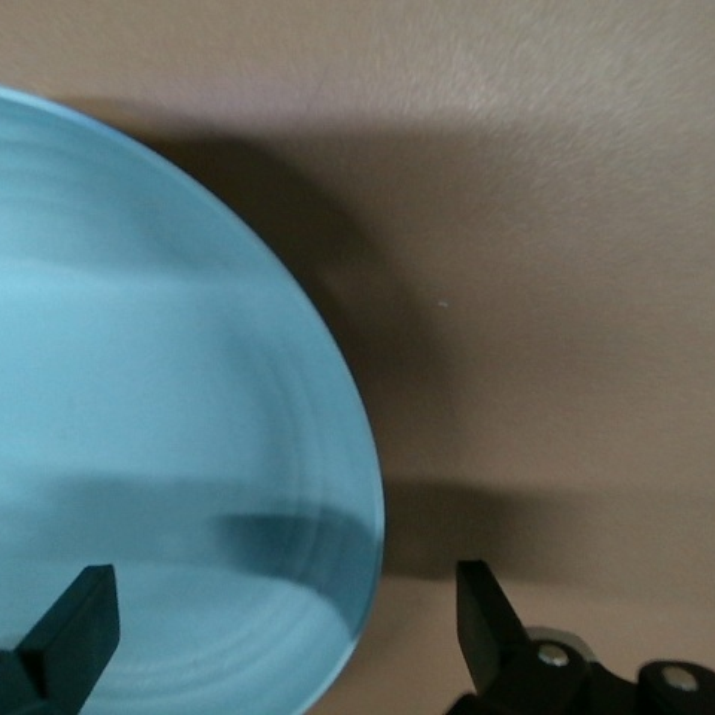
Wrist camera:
### How far away is the light blue plate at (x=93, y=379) from the hand's fingertips in centimetres?
7.7cm

